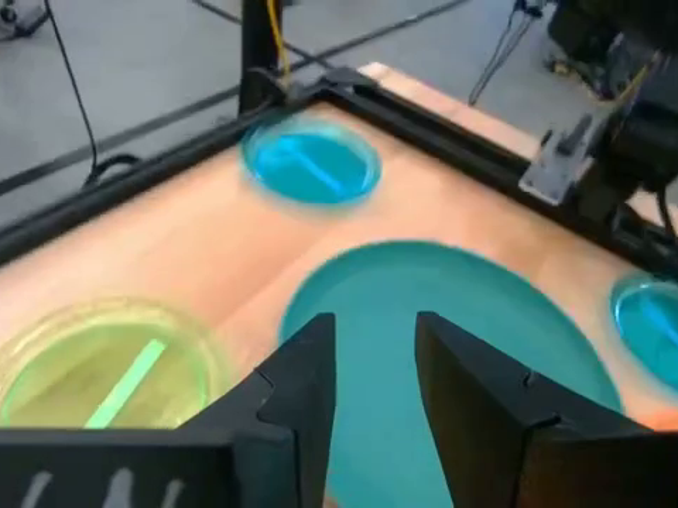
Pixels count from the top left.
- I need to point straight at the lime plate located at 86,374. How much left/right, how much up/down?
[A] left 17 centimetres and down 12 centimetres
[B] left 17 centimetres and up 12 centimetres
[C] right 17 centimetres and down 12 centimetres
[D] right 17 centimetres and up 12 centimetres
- A
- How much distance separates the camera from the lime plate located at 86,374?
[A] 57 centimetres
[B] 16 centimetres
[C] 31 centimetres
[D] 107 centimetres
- C
